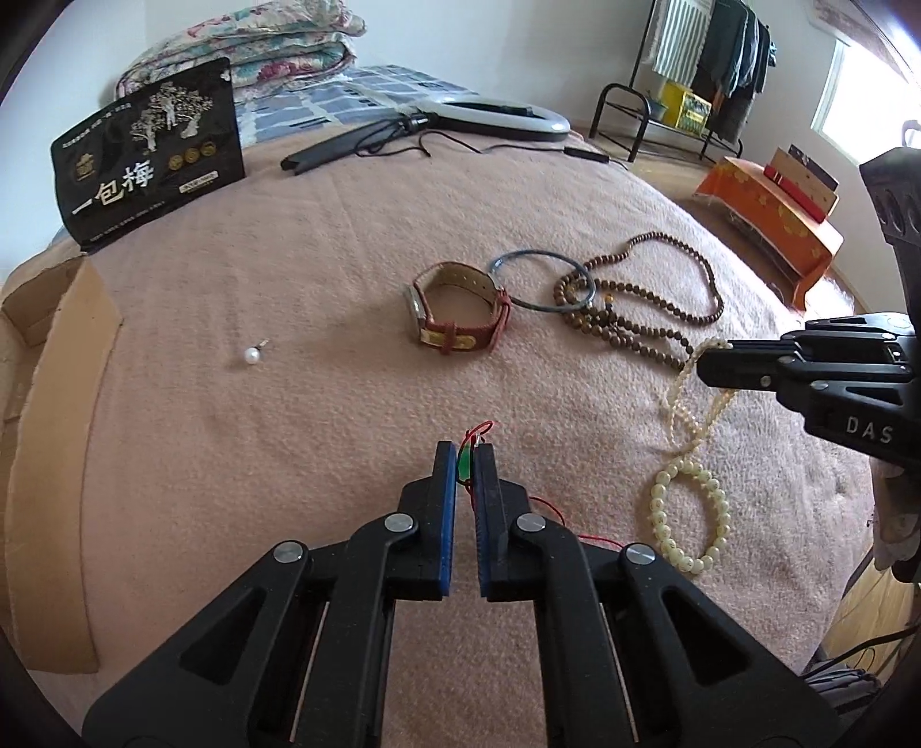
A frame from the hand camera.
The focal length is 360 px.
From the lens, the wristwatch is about 17 centimetres away.
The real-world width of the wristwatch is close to 5 centimetres.
